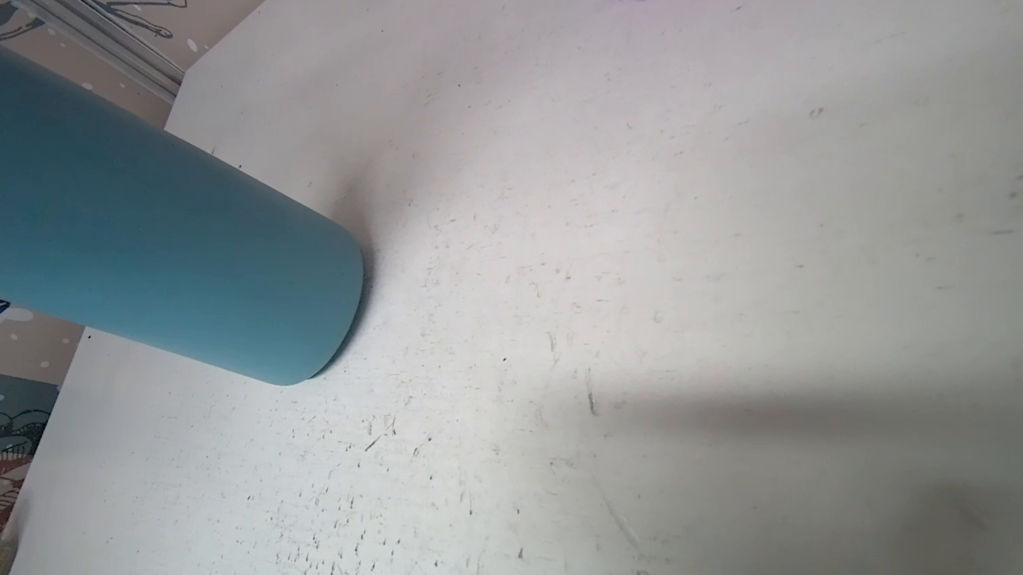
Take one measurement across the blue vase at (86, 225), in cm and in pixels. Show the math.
Real size ≈ 8.4 cm
Opposite edges: (43, 312), (140, 119)
Size in pixels = √((140 - 43)² + (312 - 119)²) = 216 px
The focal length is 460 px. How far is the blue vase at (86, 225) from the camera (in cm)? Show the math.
Depth = focal length · real size / size in pixels = 460 · 8.4 / 216 = 17.9 cm
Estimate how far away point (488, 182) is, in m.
0.240
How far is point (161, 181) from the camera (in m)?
0.188
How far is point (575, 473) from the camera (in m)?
0.167
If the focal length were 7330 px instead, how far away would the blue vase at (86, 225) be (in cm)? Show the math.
Depth = focal length · real size / size in pixels = 7330 · 8.4 / 216 = 285.1 cm
